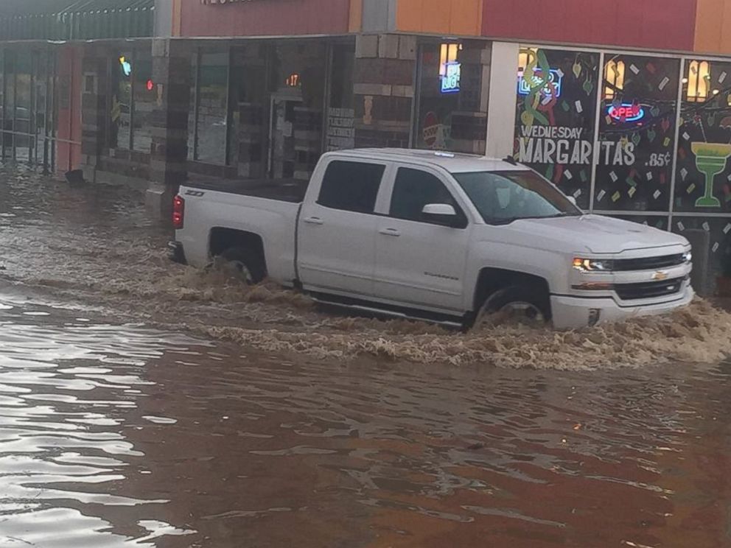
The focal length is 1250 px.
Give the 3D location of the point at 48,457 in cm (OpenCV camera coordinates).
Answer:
(-176, 102, 694)

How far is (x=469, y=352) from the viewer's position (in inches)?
408

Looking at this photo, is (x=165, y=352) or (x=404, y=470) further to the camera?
(x=165, y=352)

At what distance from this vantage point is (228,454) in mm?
7188

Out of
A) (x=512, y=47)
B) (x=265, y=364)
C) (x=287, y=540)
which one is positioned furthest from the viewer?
(x=512, y=47)

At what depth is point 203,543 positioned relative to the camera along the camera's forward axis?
5676 mm

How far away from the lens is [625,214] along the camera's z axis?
18094 mm

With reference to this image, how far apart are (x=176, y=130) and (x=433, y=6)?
8903 mm

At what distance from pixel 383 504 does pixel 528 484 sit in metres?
0.97

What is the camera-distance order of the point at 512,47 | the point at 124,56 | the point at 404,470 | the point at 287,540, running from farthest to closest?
1. the point at 124,56
2. the point at 512,47
3. the point at 404,470
4. the point at 287,540

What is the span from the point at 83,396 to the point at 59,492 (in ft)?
7.01

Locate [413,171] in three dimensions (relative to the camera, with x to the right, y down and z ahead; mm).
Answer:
(454, -960, 11734)

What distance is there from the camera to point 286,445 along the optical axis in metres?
7.47

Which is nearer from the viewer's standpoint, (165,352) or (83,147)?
(165,352)

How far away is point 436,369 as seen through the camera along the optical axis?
10055 mm

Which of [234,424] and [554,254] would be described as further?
[554,254]

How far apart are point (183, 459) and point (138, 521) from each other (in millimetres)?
1095

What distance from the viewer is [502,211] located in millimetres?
11359

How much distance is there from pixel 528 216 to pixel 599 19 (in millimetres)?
6727

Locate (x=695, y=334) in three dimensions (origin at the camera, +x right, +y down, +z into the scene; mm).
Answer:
(2936, 534, 11086)

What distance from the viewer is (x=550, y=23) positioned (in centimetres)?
1691

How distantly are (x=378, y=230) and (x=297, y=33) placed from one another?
763cm

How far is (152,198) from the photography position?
2377 centimetres
